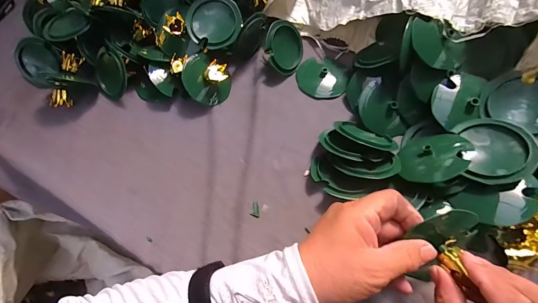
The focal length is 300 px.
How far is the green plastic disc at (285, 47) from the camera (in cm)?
43.6
